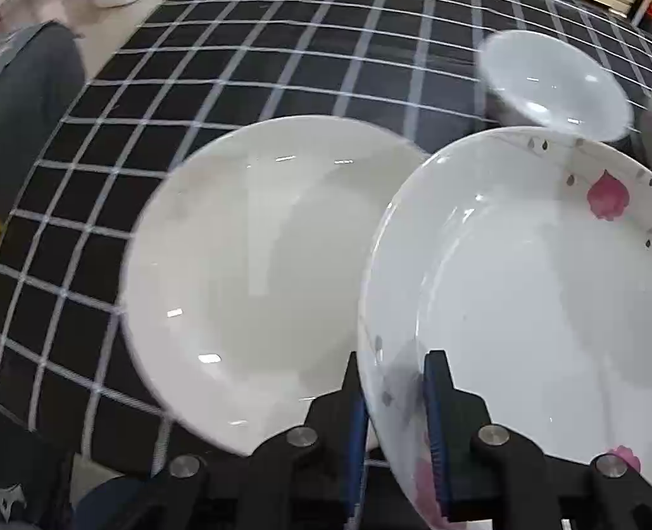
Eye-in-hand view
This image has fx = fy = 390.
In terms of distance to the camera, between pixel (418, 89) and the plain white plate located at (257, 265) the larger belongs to pixel (418, 89).
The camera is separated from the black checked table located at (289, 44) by 0.297 m.
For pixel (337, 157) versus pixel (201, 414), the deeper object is pixel (337, 157).
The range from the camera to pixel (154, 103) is 0.275 m.
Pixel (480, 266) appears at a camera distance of 0.137 m.
